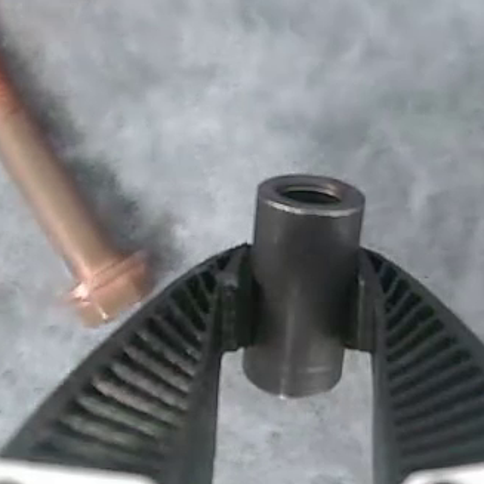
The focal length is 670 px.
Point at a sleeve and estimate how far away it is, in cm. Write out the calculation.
Location: (307, 234)
Edge pixels: (296, 398), (311, 175)
Size in pixels = √((311 − 296)² + (398 − 175)²) = 224 px
Actual size ≈ 4.1 cm
Distance = focal length × actual size ÷ size in pixels = 670 × 4.1 ÷ 224 = 12.3 cm
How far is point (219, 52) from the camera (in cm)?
14.5
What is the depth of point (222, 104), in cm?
14.6
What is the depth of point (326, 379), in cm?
12.2
